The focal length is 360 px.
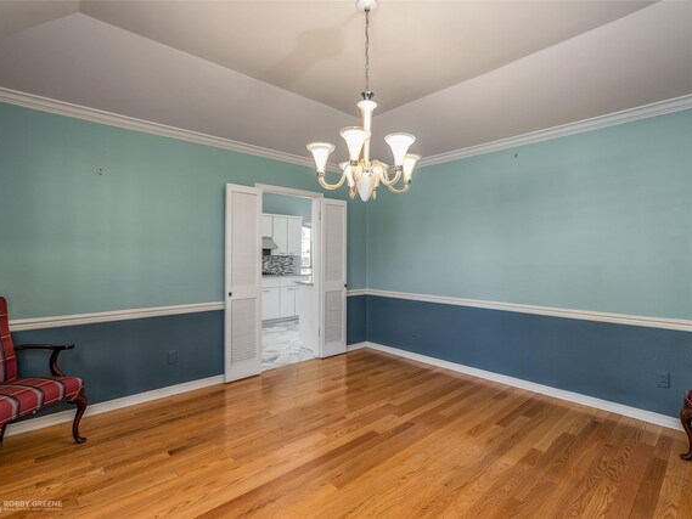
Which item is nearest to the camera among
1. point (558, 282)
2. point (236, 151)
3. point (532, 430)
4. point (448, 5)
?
point (448, 5)

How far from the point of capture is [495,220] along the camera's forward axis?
3.88 meters

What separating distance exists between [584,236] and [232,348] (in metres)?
3.74

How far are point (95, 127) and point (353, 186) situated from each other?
2.57 meters

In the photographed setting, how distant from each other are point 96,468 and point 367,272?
3722mm

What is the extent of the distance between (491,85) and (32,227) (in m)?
3.80

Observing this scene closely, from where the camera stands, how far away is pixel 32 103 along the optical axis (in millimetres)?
2934

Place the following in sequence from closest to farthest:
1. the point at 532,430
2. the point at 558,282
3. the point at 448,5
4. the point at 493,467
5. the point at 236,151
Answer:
the point at 448,5
the point at 493,467
the point at 532,430
the point at 558,282
the point at 236,151

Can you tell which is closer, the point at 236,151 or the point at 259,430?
the point at 259,430

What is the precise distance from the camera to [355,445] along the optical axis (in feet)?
8.55

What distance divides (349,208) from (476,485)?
3.73m

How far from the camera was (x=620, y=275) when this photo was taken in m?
3.02

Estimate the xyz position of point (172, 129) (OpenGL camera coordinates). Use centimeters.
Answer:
(-169, 127, -356)

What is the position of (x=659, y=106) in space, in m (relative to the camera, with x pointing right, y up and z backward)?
(2.56, 1.25, -2.77)

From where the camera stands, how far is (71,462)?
2475 mm

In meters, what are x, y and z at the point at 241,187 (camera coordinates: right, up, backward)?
(-1.13, 0.79, -3.95)

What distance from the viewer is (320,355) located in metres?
4.75

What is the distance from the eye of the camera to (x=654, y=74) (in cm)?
237

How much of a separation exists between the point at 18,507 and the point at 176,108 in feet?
9.52

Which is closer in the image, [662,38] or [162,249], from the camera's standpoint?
[662,38]

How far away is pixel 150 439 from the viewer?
2762 millimetres

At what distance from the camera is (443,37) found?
213 centimetres
